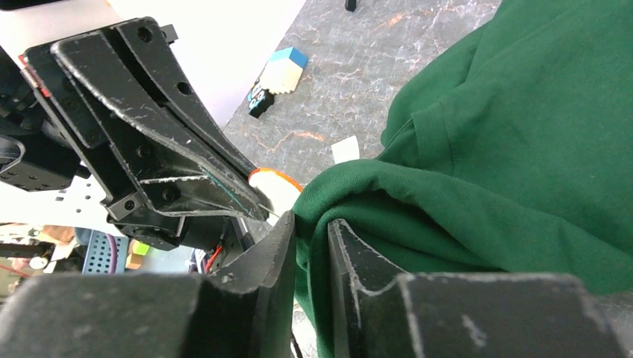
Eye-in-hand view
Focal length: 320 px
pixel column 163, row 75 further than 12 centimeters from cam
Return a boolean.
True

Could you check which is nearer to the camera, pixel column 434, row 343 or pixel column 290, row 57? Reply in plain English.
Closer: pixel column 434, row 343

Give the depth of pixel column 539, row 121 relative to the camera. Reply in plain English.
I'd estimate 20.5 centimeters.

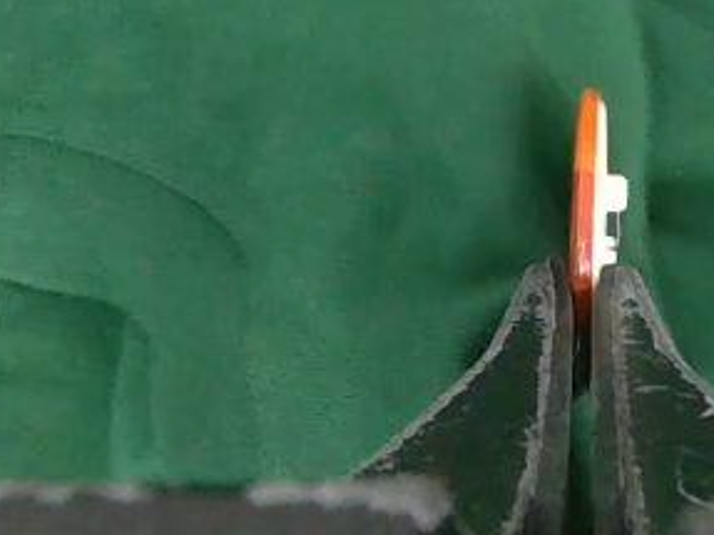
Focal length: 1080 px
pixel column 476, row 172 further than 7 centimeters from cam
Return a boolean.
True

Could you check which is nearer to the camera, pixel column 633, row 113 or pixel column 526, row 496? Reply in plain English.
Closer: pixel column 526, row 496

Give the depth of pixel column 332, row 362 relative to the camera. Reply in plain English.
I'd estimate 16.9 centimeters.

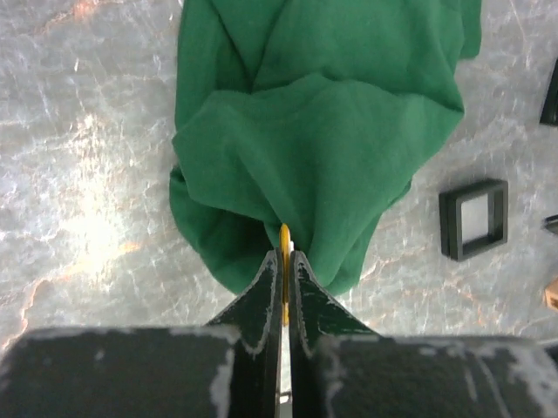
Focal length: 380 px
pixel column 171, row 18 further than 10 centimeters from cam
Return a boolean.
True

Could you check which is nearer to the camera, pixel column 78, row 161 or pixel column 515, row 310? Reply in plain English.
Closer: pixel column 78, row 161

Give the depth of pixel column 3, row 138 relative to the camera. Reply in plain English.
I'd estimate 25.2 centimeters.

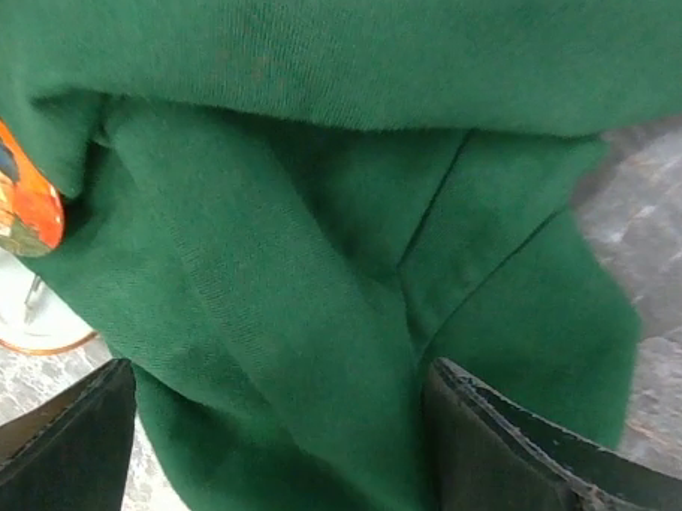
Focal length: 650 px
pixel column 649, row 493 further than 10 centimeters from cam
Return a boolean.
False

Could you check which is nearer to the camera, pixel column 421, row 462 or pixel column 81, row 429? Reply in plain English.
Closer: pixel column 81, row 429

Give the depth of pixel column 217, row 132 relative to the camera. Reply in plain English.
I'd estimate 12.5 centimeters.

